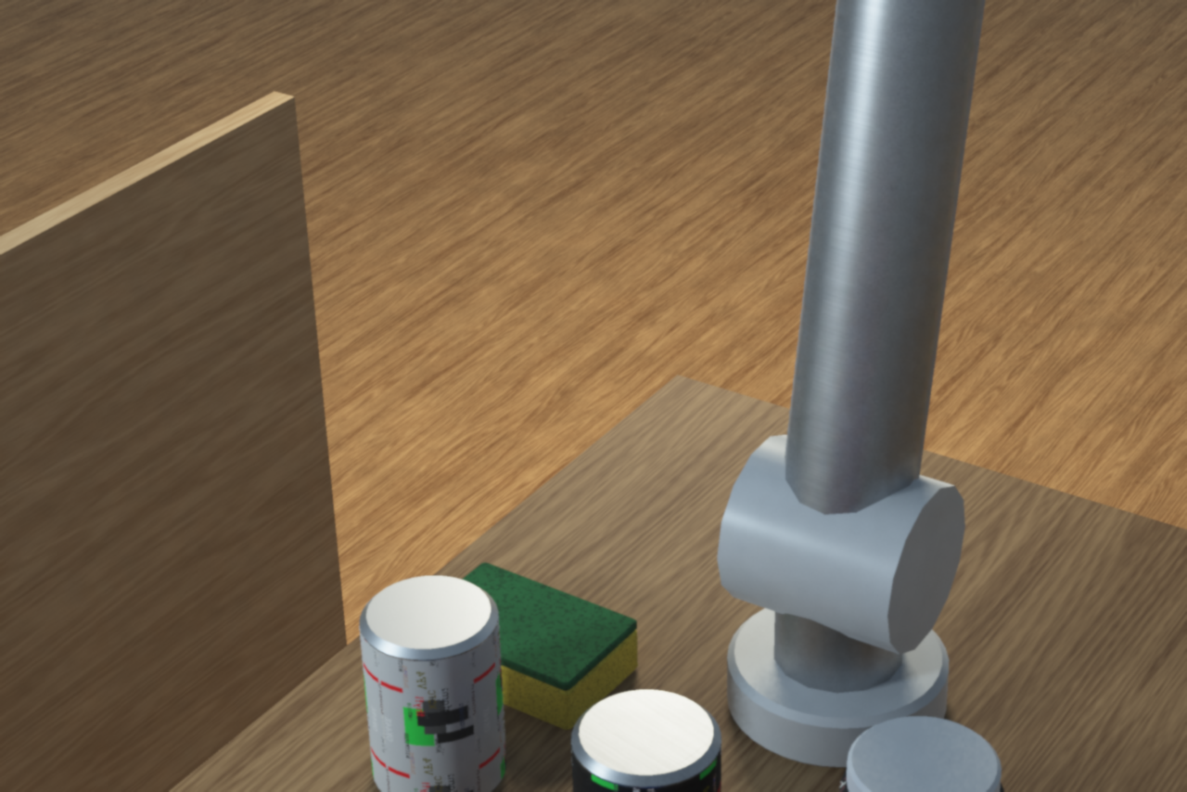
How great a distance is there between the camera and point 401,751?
1.241 metres

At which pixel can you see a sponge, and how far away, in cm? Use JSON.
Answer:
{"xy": [555, 646], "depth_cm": 133.0}

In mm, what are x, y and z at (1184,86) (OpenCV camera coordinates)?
(1036, -542, 4076)

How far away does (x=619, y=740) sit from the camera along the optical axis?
113.8 centimetres

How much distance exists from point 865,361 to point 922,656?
0.205 m

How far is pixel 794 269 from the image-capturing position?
138.45 inches

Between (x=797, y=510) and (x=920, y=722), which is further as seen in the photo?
(x=797, y=510)

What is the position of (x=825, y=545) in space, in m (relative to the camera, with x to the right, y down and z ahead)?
(0.123, 0.079, 1.234)

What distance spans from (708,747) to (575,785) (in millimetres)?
70

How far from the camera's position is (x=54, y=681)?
1.717 metres

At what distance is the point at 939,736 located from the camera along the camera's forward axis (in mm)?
1132

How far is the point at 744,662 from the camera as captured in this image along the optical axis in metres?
1.313

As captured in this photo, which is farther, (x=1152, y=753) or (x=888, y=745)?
(x=1152, y=753)

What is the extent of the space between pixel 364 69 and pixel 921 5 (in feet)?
10.429

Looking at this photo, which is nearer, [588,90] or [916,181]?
[916,181]

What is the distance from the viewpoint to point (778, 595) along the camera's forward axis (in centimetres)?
126.2

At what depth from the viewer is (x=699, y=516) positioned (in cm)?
150.6

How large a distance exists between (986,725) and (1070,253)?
231.7 centimetres
